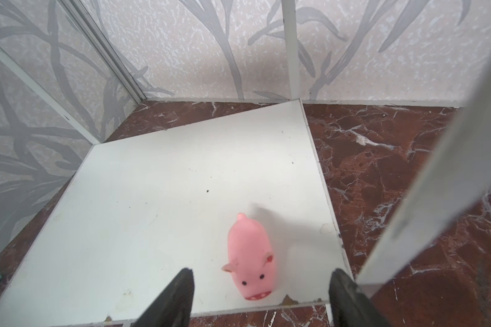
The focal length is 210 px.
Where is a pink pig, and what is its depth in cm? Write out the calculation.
Position in the image: (251, 267)
Edge pixels: (228, 253), (275, 262)
Span in the image = √((275 - 228)² + (262 - 253)²) = 48 px
Physical span ≈ 3.1 cm
Depth = focal length × physical span / span in the image = 210 × 3.1 / 48 = 13.6 cm
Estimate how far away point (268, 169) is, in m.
0.200
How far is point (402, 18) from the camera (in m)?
0.366
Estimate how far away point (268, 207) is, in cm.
17.5
